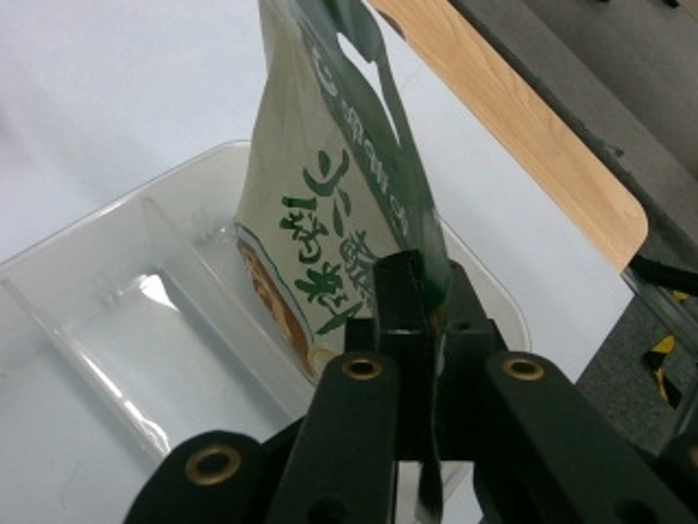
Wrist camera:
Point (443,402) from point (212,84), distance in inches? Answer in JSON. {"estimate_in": 9.6}
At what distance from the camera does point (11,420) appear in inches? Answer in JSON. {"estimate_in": 7.4}
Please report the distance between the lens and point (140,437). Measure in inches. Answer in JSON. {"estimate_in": 7.8}
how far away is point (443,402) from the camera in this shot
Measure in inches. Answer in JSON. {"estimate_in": 3.0}
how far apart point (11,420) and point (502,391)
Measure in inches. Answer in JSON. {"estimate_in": 7.9}
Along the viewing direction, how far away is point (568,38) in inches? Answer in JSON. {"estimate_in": 53.9}
